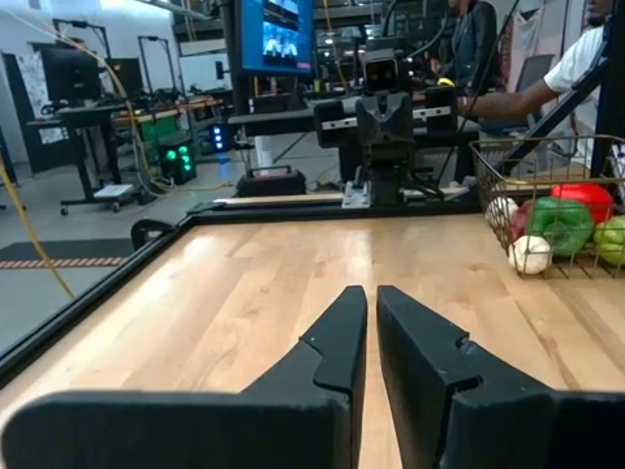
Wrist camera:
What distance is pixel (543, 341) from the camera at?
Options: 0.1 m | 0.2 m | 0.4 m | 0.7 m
0.4 m
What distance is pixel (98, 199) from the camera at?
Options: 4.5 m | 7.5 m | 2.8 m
4.5 m
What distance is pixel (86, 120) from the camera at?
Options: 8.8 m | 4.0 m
4.0 m
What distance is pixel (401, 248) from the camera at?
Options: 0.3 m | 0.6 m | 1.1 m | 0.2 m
0.6 m
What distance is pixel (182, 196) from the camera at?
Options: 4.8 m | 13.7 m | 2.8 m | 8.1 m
4.8 m
